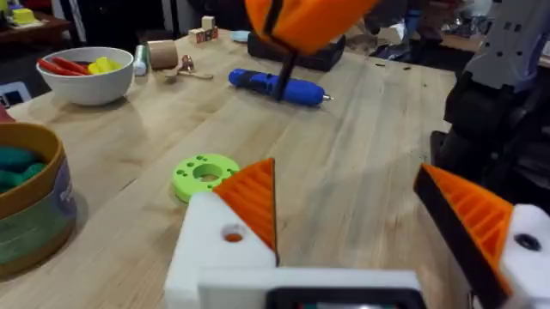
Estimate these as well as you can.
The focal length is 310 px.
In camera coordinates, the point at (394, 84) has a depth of 752 millimetres.
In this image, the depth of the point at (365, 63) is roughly 860 millimetres.
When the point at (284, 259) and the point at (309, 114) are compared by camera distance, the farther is the point at (309, 114).
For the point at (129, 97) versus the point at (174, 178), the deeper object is the point at (129, 97).
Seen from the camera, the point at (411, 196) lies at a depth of 432 millimetres.
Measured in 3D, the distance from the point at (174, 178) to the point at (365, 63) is 664 millimetres.
